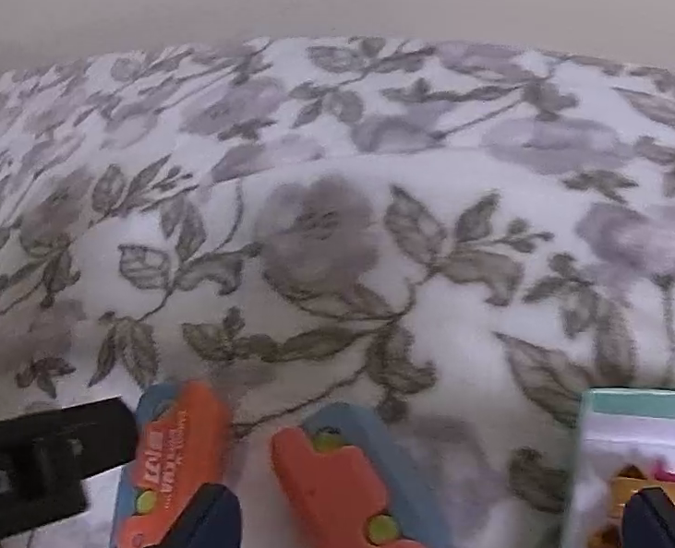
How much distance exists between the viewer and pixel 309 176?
11.43 inches

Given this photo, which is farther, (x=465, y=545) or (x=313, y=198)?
(x=313, y=198)

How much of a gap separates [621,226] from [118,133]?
343 millimetres

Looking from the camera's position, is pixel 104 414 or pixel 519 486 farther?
pixel 519 486

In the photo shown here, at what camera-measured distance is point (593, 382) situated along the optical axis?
195 mm

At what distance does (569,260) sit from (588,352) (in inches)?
1.80

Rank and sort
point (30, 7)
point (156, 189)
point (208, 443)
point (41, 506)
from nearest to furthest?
1. point (41, 506)
2. point (208, 443)
3. point (156, 189)
4. point (30, 7)

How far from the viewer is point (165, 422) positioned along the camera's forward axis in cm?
20.6

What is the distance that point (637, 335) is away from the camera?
0.20 m

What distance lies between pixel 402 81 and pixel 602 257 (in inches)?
7.08

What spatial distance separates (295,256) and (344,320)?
4.5cm

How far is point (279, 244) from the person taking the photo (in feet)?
0.89

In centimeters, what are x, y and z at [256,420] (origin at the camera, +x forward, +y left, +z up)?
(22.1, 3.3, -5.7)

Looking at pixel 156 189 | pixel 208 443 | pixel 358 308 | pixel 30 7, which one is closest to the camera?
pixel 208 443

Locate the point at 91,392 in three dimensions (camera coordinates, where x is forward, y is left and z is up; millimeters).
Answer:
(252, 119, -53)

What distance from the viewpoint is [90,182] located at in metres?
0.36

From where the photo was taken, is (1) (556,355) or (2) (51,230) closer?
(1) (556,355)

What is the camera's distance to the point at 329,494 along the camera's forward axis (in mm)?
175

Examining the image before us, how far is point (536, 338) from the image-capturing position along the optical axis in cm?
21.3

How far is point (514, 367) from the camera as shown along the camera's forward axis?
208 millimetres

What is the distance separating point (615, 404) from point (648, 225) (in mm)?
108

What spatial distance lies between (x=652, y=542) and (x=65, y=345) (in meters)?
0.27

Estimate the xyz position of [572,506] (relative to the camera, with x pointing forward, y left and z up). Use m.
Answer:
(0.144, -0.067, -0.067)
